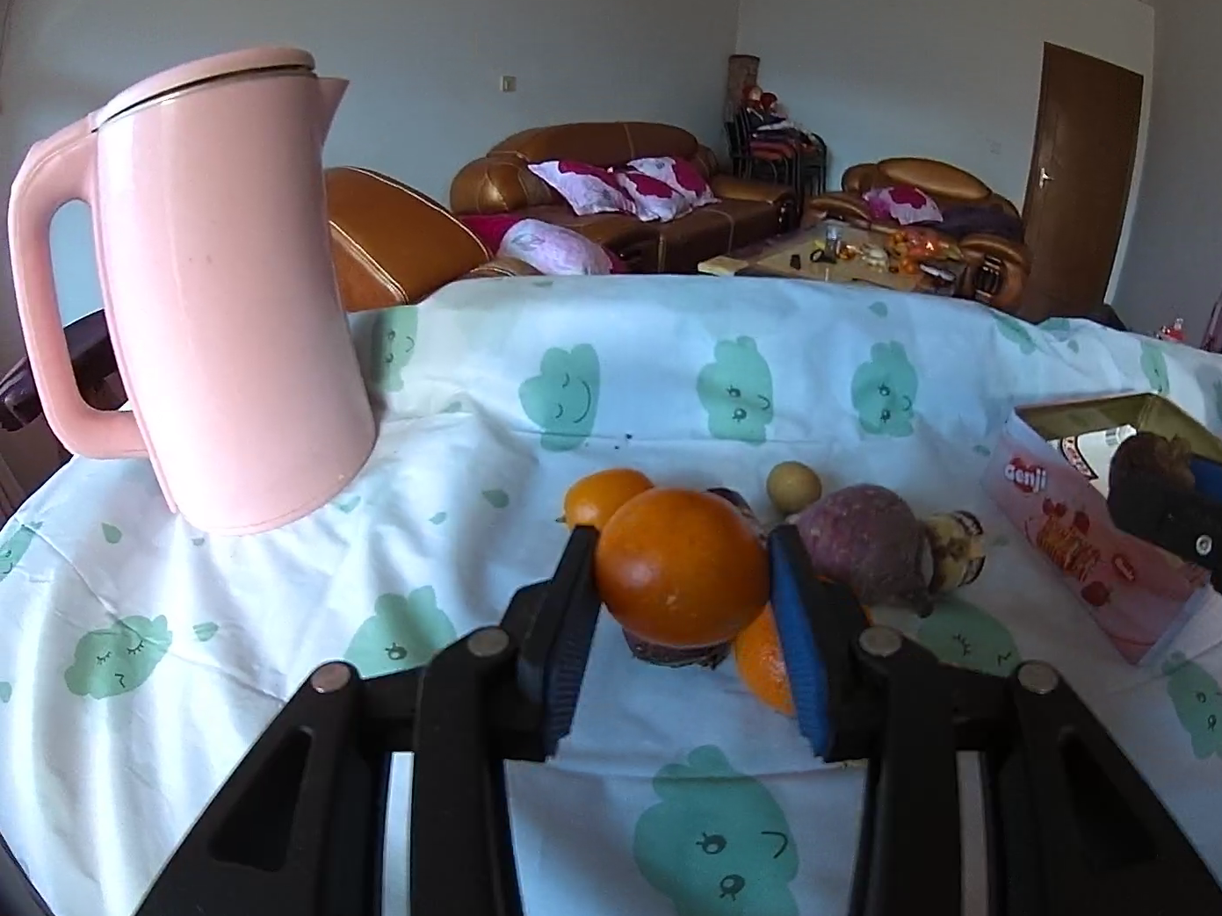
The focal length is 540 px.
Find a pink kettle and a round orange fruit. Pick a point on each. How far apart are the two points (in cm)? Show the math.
Pink kettle: at (262, 393), depth ≈ 18.6 cm
Round orange fruit: at (682, 566), depth ≈ 9.9 cm
Offset in the image plane ≈ 19.1 cm
Depth offset = 18.6 − 9.9 = 8.7 cm
Straight-line distance = √(offset in the image plane² + depth offset²) = √(19.1² + 8.7²) = 21.0 cm
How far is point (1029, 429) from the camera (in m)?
0.234
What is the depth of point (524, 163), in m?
2.291
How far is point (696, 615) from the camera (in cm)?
9.9
